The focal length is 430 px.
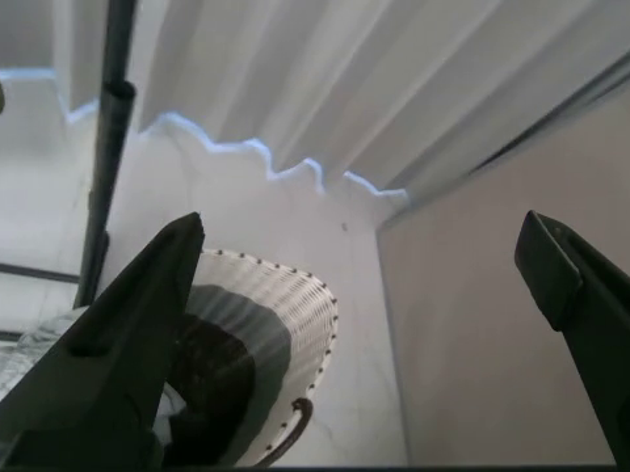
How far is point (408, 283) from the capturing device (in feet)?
4.454

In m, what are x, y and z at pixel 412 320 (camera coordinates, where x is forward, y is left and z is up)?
(1.308, -0.304, -0.263)

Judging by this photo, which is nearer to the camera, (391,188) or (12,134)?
(12,134)

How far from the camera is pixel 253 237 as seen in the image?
4.170ft

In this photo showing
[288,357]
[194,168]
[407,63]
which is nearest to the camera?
[288,357]

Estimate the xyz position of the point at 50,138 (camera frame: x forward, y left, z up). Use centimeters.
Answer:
(109.5, 67.6, 25.0)

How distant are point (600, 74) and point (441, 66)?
1.409ft

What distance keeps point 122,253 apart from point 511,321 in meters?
0.978

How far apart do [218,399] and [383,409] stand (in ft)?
1.648

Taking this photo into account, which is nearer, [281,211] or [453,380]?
[453,380]

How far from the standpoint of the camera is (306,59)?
42.76 inches

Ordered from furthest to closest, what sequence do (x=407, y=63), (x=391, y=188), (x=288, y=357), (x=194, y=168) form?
(x=391, y=188), (x=194, y=168), (x=407, y=63), (x=288, y=357)

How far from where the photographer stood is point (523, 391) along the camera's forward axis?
3.164 feet

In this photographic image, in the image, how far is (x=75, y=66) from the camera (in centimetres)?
101.1

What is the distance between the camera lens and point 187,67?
1.095 metres

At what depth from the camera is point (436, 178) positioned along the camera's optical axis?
1509 mm

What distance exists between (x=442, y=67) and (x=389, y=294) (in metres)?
0.724

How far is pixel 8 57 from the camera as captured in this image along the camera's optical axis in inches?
41.96

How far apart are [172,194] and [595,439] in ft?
3.790

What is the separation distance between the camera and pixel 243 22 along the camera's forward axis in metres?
0.992

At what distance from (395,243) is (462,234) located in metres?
0.279

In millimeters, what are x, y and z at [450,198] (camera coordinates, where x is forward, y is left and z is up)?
(1290, -418, 115)
